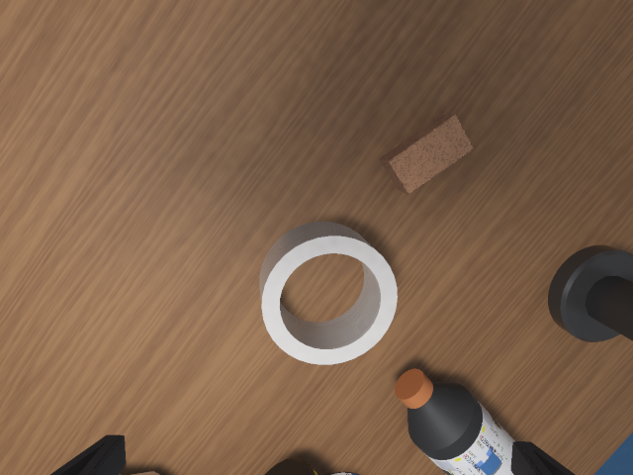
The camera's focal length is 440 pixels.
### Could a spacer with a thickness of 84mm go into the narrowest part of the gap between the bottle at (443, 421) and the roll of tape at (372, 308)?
no

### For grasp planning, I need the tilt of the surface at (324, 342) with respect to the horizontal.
90°

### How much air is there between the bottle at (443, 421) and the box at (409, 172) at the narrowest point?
151mm

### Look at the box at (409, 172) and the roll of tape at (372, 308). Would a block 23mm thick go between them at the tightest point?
yes

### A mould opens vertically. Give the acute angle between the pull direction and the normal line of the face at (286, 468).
90°

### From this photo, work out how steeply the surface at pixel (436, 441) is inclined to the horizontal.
43°

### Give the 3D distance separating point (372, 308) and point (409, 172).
109mm

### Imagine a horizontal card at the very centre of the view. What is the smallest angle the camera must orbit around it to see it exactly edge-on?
73°

